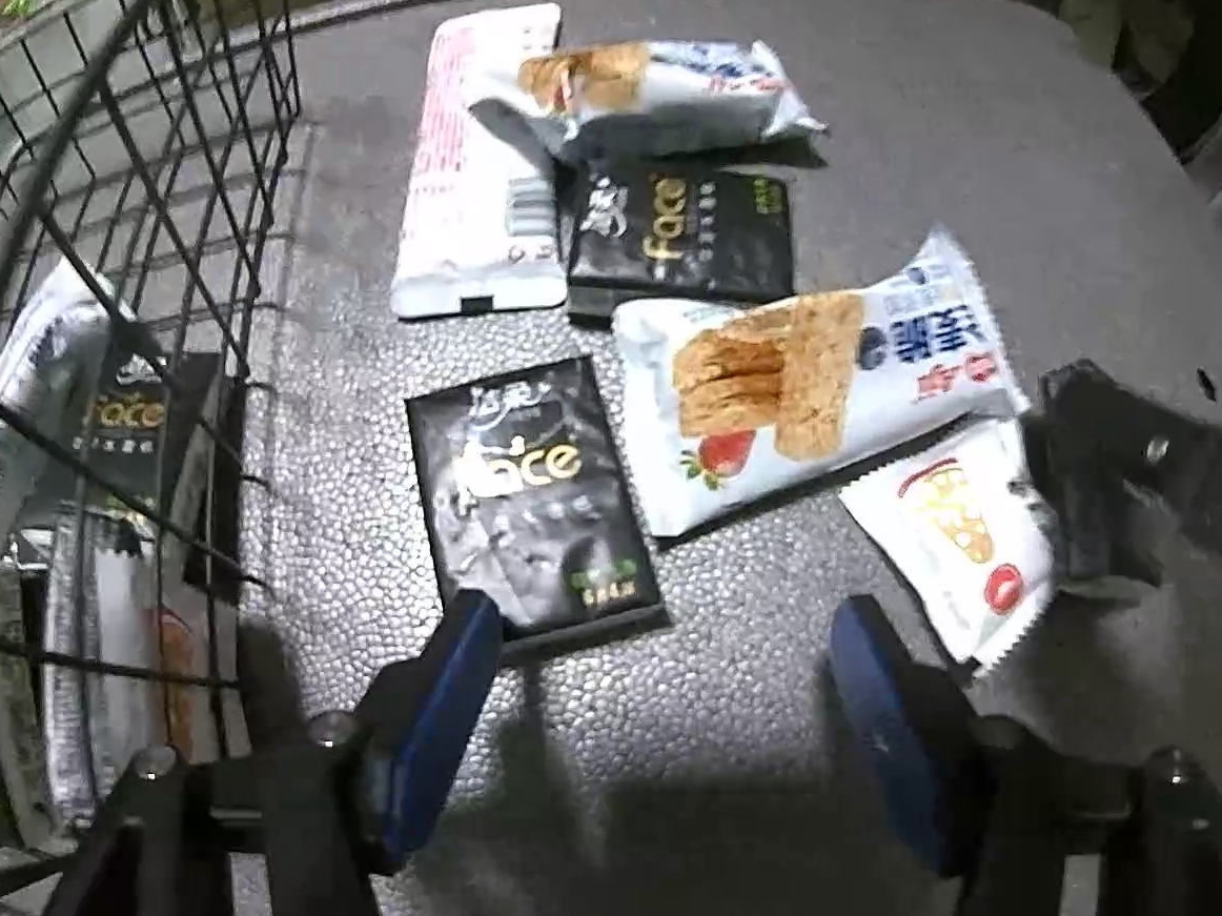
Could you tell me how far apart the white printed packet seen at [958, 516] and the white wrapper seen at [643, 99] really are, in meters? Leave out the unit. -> 0.150
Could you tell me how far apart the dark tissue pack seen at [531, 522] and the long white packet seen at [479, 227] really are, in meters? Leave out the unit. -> 0.092
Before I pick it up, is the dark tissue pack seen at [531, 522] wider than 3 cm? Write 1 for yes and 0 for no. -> 1
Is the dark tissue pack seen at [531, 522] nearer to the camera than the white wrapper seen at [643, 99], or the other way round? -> dark tissue pack
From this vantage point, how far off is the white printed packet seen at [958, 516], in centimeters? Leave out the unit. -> 15.8
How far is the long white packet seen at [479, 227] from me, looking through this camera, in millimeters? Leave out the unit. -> 177
